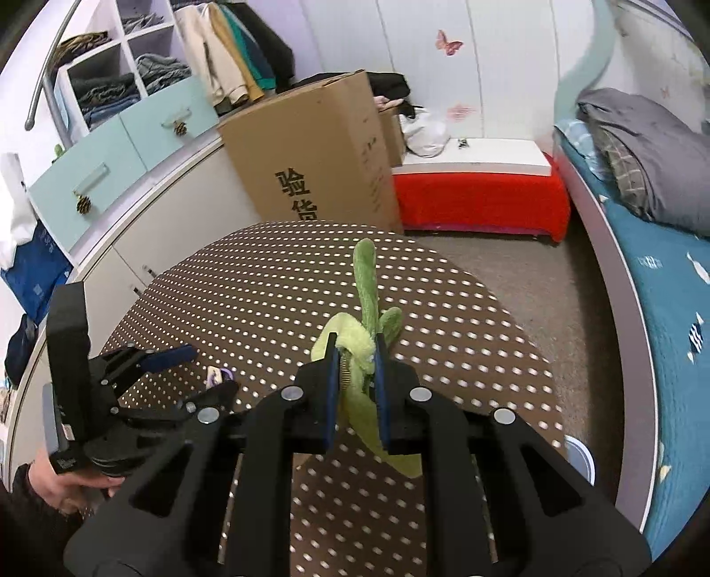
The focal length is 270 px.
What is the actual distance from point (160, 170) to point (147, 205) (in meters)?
0.19

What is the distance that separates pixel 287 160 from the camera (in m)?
0.78

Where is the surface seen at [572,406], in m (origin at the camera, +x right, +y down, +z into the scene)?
(0.699, 0.433, 0.599)

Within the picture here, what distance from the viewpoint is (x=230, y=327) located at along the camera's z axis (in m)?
0.25

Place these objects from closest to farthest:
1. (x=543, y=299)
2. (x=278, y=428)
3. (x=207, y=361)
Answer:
(x=278, y=428), (x=207, y=361), (x=543, y=299)

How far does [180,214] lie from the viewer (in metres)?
0.71

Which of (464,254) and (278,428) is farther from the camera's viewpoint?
(464,254)

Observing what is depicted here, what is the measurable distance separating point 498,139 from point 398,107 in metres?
0.53

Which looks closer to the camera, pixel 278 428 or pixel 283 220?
pixel 278 428

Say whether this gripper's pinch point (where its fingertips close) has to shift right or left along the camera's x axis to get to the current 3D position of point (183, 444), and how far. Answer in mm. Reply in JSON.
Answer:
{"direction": "left", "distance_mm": 46}

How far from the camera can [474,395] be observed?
0.15 meters

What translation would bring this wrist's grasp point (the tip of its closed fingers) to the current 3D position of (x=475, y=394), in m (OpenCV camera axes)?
(0.074, 0.040, 0.020)

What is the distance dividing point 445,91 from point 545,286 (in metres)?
0.99

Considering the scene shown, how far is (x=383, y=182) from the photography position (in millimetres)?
949

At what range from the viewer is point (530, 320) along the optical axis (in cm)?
87.3

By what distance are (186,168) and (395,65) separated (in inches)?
40.32

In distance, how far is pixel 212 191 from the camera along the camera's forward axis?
0.81m

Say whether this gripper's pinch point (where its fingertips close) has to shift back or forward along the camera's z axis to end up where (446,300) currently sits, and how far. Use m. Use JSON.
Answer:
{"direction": "forward", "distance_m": 0.077}

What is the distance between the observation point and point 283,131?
0.70m

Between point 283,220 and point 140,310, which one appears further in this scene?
point 283,220

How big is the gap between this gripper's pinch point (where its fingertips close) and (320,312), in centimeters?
10.8

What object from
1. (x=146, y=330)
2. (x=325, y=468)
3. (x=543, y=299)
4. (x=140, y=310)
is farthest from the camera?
(x=543, y=299)

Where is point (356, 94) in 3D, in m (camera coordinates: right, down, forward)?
(0.001, -0.560, 0.725)

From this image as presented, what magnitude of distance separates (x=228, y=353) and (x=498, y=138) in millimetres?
1425

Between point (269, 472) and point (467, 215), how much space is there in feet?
3.99

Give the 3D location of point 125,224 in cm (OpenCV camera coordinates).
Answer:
(-63.0, -13.3, 53.9)

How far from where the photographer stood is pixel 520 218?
1.02 meters
